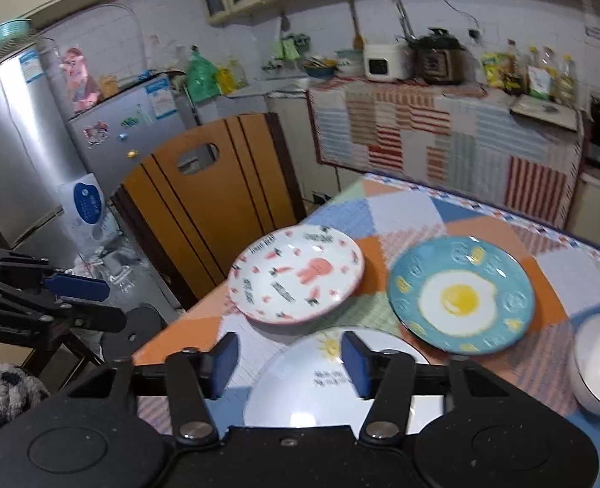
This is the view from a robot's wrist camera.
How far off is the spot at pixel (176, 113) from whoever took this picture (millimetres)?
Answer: The depth is 1168 millimetres.
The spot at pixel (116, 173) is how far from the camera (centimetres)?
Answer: The depth is 113.9 centimetres.
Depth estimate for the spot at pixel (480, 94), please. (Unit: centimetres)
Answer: About 107.5 centimetres.
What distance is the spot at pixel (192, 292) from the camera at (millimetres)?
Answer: The spot at pixel (192, 292) sits about 664 millimetres away.
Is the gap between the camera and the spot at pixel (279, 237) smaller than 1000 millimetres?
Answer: Yes
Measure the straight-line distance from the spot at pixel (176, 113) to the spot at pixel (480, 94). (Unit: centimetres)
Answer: About 127.8 centimetres.
